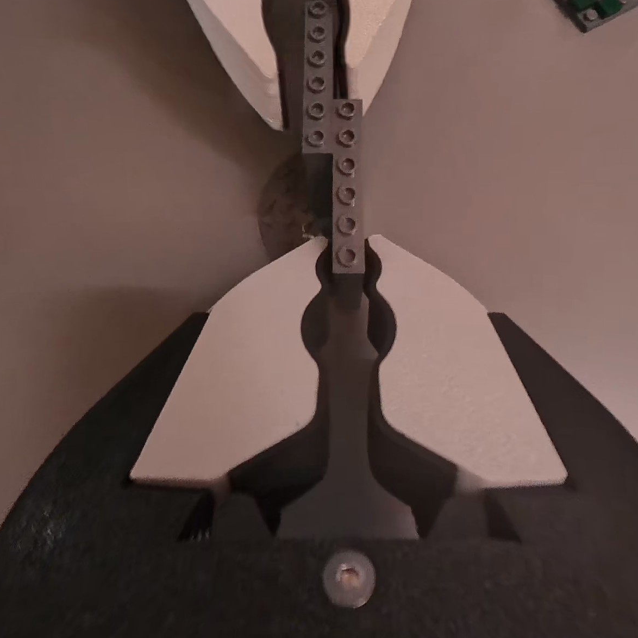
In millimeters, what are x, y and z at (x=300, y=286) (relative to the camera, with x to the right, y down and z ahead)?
(-4, -9, 104)

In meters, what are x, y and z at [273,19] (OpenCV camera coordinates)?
(-0.020, -0.140, 0.190)

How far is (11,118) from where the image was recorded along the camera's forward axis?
199mm

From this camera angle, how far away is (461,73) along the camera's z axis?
174mm

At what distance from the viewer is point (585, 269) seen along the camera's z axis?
157 millimetres

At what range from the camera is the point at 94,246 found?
7.24 inches

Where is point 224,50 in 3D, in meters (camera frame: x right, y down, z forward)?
(-0.027, -0.079, 0.121)

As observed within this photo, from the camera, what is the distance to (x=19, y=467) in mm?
174

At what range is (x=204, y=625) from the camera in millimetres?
51

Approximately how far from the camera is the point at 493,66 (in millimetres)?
173

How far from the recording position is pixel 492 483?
6.5cm

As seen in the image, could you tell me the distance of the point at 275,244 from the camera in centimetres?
17.4

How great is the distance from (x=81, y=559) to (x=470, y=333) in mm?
72
